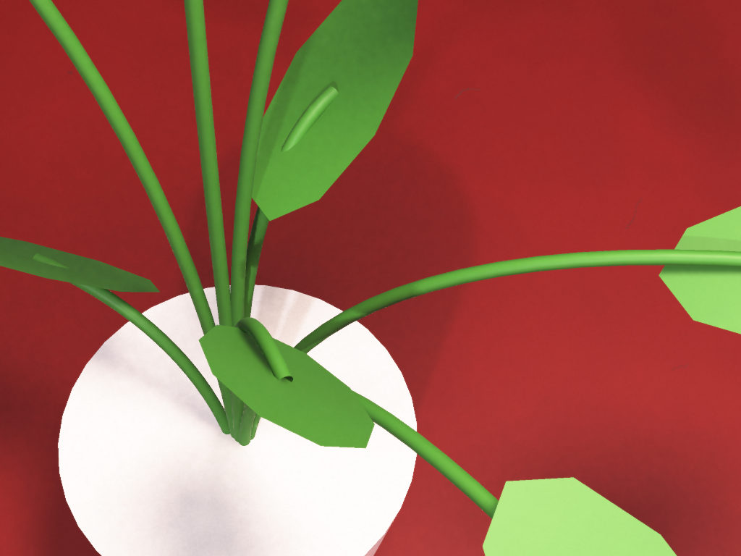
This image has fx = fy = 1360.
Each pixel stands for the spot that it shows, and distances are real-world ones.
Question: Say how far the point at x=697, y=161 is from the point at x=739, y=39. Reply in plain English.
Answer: Close to 8.5 centimetres.

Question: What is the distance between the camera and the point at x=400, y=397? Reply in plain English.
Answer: About 45.4 centimetres from the camera.

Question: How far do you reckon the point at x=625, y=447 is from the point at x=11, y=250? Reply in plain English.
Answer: The distance is about 27.2 centimetres.

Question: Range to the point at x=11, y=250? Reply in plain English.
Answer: Its depth is about 41.4 centimetres.

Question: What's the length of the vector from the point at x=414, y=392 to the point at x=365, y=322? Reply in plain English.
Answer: 4.0 centimetres

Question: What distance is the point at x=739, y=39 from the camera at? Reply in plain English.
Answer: It's roughly 69.1 centimetres from the lens.

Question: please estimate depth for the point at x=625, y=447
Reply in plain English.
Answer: Close to 56.3 centimetres.

